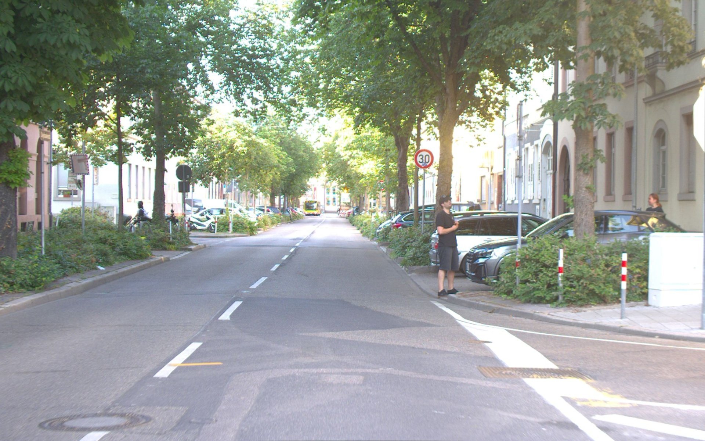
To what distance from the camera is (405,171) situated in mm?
60762

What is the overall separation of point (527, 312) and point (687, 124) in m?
13.4

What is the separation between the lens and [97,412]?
9.40 meters

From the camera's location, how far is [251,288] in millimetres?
23924

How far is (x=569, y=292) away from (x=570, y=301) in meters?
0.31

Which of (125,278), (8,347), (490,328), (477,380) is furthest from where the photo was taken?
(125,278)

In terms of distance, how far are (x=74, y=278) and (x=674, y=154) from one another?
16557mm

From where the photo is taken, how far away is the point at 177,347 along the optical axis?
46.1 ft

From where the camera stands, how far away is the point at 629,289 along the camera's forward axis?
19305 millimetres

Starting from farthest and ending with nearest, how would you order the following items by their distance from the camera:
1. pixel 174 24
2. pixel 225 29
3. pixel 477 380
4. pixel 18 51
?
pixel 225 29 > pixel 174 24 > pixel 18 51 > pixel 477 380

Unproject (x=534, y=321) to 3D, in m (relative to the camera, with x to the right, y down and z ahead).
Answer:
(2.76, 1.56, 18.87)

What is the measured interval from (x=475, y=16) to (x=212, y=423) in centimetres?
2344

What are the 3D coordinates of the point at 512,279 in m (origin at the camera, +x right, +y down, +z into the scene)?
(2.71, 1.06, 21.07)

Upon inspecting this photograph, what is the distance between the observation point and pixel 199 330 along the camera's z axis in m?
16.1

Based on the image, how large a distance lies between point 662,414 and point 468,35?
69.1 feet

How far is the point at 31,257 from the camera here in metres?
22.6

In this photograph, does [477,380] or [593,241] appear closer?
[477,380]

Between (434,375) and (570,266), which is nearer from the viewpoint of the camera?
(434,375)

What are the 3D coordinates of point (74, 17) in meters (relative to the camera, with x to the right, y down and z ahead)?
(-4.92, -3.52, 22.41)

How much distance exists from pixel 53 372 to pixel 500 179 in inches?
2180

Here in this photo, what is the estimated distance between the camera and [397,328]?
55.2 ft

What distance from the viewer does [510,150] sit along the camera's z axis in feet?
211
